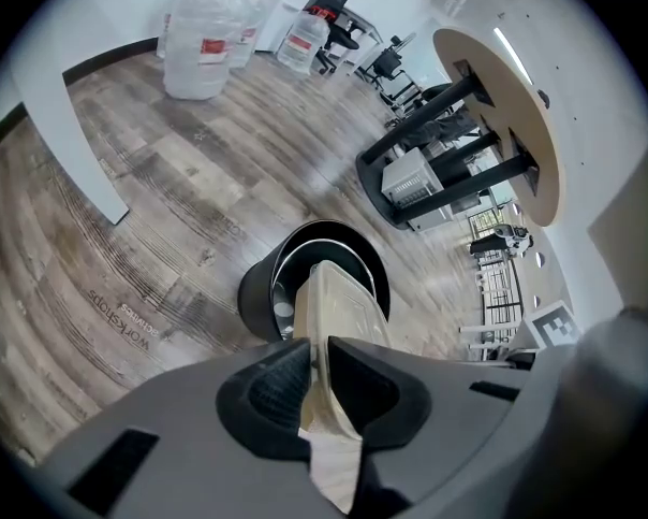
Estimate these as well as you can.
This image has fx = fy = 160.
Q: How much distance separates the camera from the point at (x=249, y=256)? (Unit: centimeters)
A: 42.4 cm
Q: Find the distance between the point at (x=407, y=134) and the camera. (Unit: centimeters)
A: 71.6 cm
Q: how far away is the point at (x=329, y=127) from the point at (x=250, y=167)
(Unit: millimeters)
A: 668 mm
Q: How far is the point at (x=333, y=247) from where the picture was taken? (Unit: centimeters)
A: 28.6 cm
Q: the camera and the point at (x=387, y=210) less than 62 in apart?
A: yes
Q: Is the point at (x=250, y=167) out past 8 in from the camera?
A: yes
